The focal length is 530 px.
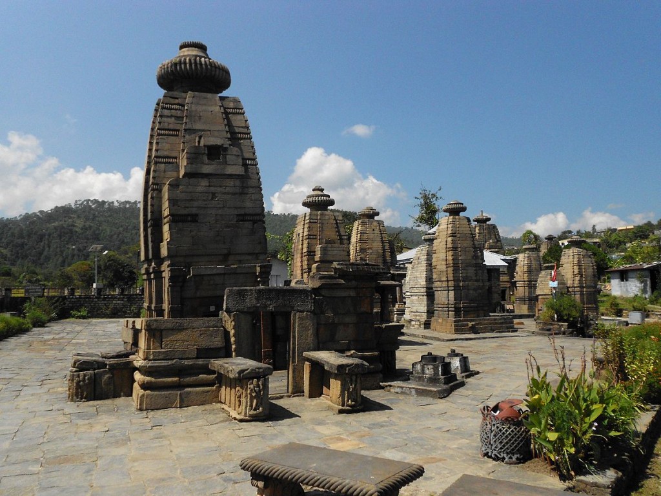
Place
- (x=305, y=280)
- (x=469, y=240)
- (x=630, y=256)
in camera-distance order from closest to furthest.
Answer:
(x=305, y=280) < (x=469, y=240) < (x=630, y=256)

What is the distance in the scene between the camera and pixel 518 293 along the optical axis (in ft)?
105

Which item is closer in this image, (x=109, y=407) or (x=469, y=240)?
(x=109, y=407)

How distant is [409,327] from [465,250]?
189 inches

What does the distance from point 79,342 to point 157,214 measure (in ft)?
35.1

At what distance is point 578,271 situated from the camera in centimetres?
2541

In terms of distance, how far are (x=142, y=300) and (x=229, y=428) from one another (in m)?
29.9

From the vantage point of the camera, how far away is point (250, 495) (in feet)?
14.2

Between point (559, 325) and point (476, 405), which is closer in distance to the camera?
point (476, 405)

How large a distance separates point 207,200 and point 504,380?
669 centimetres

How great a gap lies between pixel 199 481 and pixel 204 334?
3593 millimetres

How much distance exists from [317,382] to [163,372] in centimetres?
230

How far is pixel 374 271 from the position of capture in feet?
31.0

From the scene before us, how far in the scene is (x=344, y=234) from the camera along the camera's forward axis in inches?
773

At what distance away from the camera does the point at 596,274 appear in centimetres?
2547

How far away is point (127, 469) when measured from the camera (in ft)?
16.4

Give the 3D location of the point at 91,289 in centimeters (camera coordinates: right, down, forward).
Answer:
(-2084, 363, 4612)

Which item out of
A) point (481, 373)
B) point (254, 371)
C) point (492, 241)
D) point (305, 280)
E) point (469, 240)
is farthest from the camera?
point (492, 241)

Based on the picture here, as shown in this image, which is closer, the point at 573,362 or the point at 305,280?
the point at 573,362

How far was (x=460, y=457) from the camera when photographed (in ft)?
17.3

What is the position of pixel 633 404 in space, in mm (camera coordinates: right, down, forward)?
(3174, 1639, 5543)

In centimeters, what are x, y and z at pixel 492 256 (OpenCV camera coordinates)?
(932, 50, 3052)

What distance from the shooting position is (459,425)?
21.8 feet
